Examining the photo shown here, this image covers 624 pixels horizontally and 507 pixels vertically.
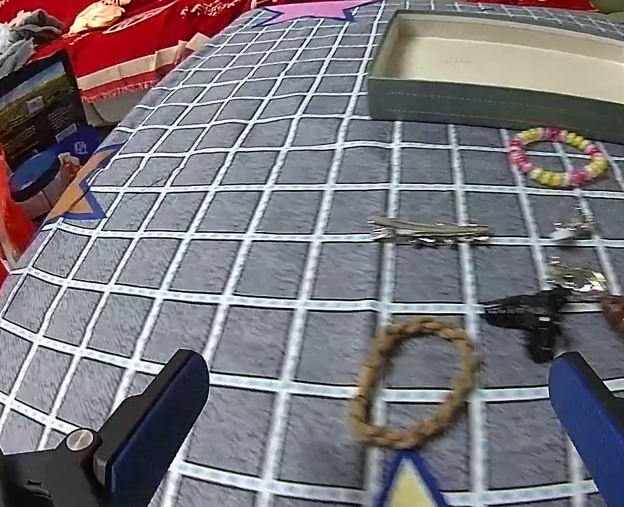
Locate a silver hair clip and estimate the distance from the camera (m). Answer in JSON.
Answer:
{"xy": [429, 231], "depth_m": 0.208}

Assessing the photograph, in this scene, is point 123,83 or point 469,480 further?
point 123,83

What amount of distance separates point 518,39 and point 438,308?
1.236 ft

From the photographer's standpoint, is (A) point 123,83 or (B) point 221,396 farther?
(A) point 123,83

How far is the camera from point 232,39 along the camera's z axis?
0.496 meters

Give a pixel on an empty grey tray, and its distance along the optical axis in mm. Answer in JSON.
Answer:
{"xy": [531, 106], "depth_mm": 244}

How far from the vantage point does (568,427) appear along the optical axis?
3.29 inches

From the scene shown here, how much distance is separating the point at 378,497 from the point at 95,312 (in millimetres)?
175

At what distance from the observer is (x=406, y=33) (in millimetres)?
411

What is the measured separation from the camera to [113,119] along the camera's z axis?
134.5 cm

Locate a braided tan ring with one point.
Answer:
(413,383)

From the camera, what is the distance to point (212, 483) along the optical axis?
0.139 metres

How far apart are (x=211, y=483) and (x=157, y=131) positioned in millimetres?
294

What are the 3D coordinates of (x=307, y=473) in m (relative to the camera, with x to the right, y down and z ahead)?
(-0.004, 0.083, 0.138)

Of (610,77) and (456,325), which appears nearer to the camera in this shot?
(456,325)

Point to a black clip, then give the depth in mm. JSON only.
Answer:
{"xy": [531, 317], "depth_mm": 148}

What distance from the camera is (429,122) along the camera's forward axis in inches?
11.09

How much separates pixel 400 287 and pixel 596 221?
127mm

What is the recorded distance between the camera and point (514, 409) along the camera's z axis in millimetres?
139

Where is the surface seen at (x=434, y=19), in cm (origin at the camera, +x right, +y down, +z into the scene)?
(13.1, -26.7, 39.3)

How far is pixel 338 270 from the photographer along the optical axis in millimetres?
203
